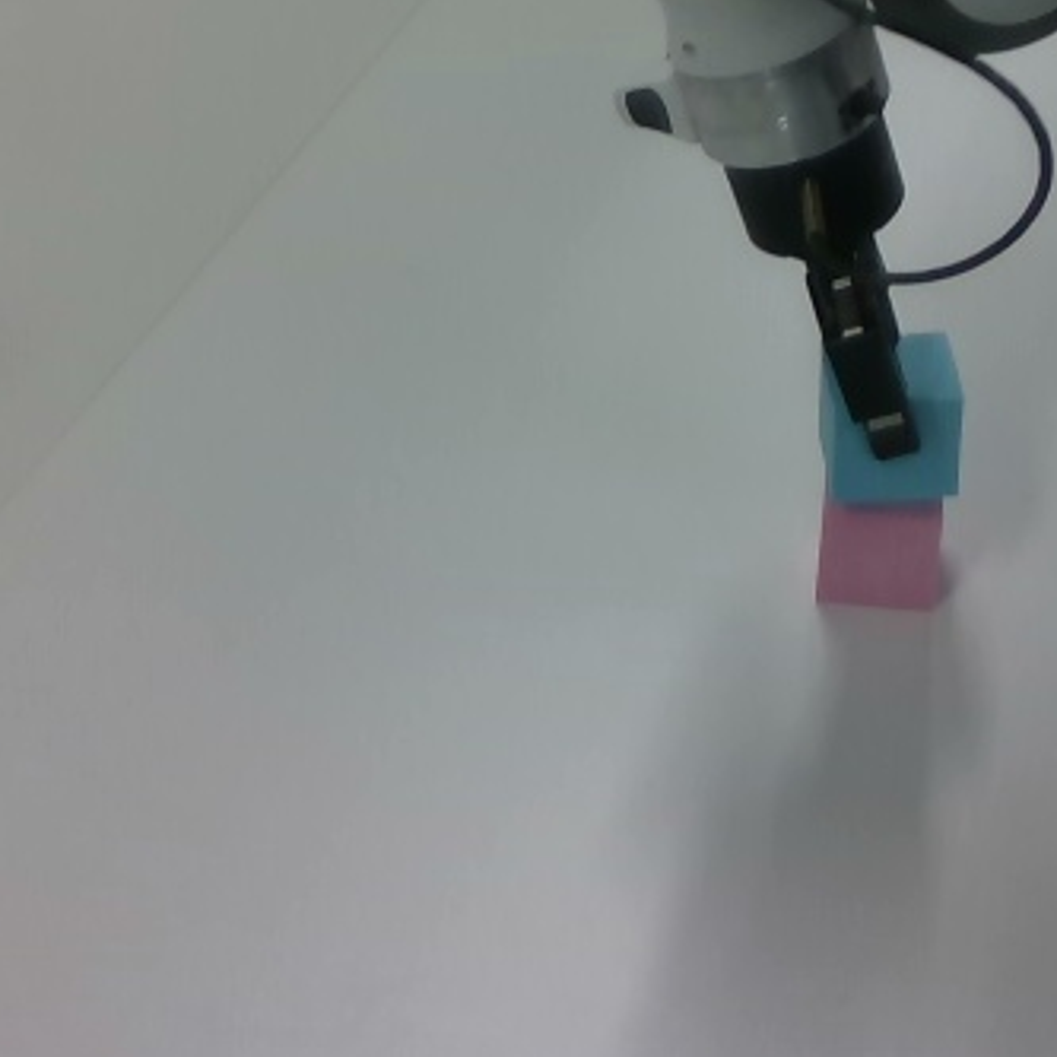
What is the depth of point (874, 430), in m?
0.918
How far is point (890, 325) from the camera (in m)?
0.897
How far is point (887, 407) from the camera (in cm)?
88.9
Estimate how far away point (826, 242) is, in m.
0.863
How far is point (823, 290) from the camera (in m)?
0.876
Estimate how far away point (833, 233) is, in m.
0.861
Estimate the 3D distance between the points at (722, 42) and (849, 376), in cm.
16.7
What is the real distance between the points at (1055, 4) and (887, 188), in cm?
16.3
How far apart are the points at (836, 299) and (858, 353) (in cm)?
2.8
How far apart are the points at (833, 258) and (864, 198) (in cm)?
3.1
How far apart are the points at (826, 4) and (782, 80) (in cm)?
3.6
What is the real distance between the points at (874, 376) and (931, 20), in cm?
20.1
